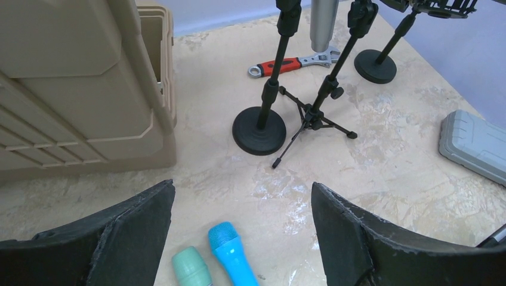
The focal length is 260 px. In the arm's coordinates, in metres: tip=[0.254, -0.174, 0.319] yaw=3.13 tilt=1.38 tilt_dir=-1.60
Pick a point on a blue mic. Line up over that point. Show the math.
Blue mic: at (225, 243)
Spot straight below the gripper: (229, 252)
Error right in the image: about -0.006 m
Error up in the image: about 0.012 m
Image right, in the arm's axes = (cos(yaw), sin(yaw)) = (cos(3.13), sin(3.13)) = (-1.000, 0.012)
Image up, in the arm's axes = (-sin(yaw), cos(yaw)) = (-0.012, -1.000)
Move = error right * image right + error up * image up = -0.006 * (-1.000, 0.012) + 0.012 * (-0.012, -1.000) = (0.006, -0.012) m
New position = tip + move = (0.254, -0.174) + (0.006, -0.012) = (0.260, -0.186) m
Length of the move = sqrt(0.006^2 + (-0.012)^2) = 0.013 m
Lined up before moving (within 0.02 m)? 0.013 < 0.02, so yes
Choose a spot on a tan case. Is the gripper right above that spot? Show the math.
Tan case: at (88, 104)
Spot straight below the gripper: (229, 252)
Error right in the image: about -0.105 m
Error up in the image: about 0.056 m
Image right, in the arm's axes = (cos(yaw), sin(yaw)) = (cos(3.13), sin(3.13)) = (-1.000, 0.012)
Image up, in the arm's axes = (-sin(yaw), cos(yaw)) = (-0.012, -1.000)
Move = error right * image right + error up * image up = -0.105 * (-1.000, 0.012) + 0.056 * (-0.012, -1.000) = (0.104, -0.057) m
New position = tip + move = (0.254, -0.174) + (0.104, -0.057) = (0.358, -0.231) m
Length of the move = sqrt(0.104^2 + (-0.057)^2) = 0.119 m
Lined up (within 0.02 m)? 0.119 >= 0.02, so no
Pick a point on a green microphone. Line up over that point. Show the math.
Green microphone: at (188, 264)
Spot straight below the gripper: (229, 252)
Error right in the image: about -0.057 m
Error up in the image: about -0.017 m
Image right, in the arm's axes = (cos(yaw), sin(yaw)) = (cos(3.13), sin(3.13)) = (-1.000, 0.012)
Image up, in the arm's axes = (-sin(yaw), cos(yaw)) = (-0.012, -1.000)
Move = error right * image right + error up * image up = -0.057 * (-1.000, 0.012) + (-0.017) * (-0.012, -1.000) = (0.057, 0.016) m
New position = tip + move = (0.254, -0.174) + (0.057, 0.016) = (0.311, -0.158) m
Length of the move = sqrt(0.057^2 + 0.016^2) = 0.059 m
Lined up before moving (within 0.02 m)? 0.059 >= 0.02, so no
